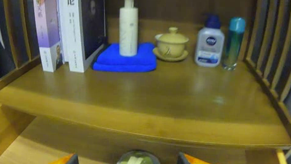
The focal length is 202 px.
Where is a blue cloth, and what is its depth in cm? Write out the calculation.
Location: (127, 60)
Opposite edges: (96, 59), (155, 56)
Apparent size = sqrt((155 - 96)^2 + (59 - 56)^2) = 59 px
True size ≈ 12.9 cm
Depth = focal length * true size / apparent size = 202 * 12.9 / 59 = 44.2 cm
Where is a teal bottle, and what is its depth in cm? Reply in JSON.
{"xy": [234, 41], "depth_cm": 40.4}
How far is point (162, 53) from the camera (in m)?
0.458
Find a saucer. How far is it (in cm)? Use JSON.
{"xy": [178, 59], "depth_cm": 45.6}
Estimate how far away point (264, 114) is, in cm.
27.8
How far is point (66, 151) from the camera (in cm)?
35.1
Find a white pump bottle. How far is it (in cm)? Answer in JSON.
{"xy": [128, 21], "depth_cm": 43.0}
